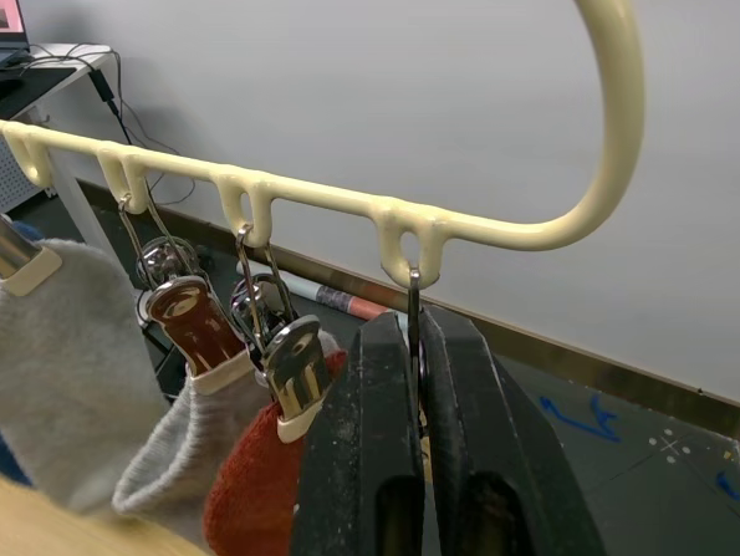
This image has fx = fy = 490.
Would you say the spot at (101,64) sits under 30 inches away from the camera?
Answer: no
I need to know which is nearer the camera, the spot at (41,147) or the spot at (9,437).
Answer: the spot at (41,147)
Is the camera closer to the spot at (178,469) than to the spot at (4,331)?
Answer: yes
How far from the camera would you say the spot at (120,377) is? No need to be exact. Write numbers in words.
Answer: ten inches
How far from the camera would you say the spot at (453,423) is? No need to be exact. Write numbers in words.
Answer: three inches
how far away is the spot at (41,147) from the spot at (178,469)
No need to be exact. Write numbers in words.
Answer: five inches
